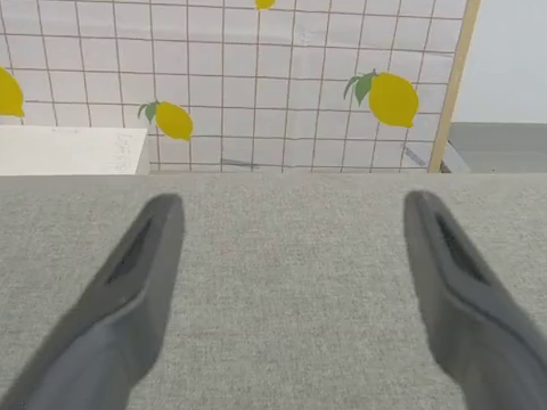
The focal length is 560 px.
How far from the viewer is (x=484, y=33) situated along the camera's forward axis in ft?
3.171

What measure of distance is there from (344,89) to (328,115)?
4.8cm

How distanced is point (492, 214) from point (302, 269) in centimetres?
13.1

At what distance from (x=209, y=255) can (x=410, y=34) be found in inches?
24.96

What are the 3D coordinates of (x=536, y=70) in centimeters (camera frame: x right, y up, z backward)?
(48.9, 25.3, -102.1)

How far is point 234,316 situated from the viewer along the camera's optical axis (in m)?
0.238

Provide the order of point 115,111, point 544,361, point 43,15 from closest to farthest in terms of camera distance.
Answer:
point 544,361 < point 43,15 < point 115,111

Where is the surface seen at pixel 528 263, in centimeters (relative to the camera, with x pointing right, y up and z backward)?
(12.9, -2.9, -28.4)

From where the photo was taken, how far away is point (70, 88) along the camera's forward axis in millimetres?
797

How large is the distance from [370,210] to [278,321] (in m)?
0.111

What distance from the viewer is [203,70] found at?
799 mm

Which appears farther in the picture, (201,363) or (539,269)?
(539,269)

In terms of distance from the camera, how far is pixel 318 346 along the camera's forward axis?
227 mm

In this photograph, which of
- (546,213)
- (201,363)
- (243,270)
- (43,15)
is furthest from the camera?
(43,15)

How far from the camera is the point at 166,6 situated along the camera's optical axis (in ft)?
2.433

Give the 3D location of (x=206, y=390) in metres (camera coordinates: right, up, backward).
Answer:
(-0.024, -0.067, -0.206)

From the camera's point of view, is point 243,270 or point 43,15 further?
point 43,15

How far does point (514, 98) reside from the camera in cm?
105.5

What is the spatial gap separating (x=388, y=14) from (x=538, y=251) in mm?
566

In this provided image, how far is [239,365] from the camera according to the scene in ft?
0.710

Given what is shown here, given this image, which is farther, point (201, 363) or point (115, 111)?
point (115, 111)

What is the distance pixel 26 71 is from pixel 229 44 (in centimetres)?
29.2

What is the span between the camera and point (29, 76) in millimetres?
781
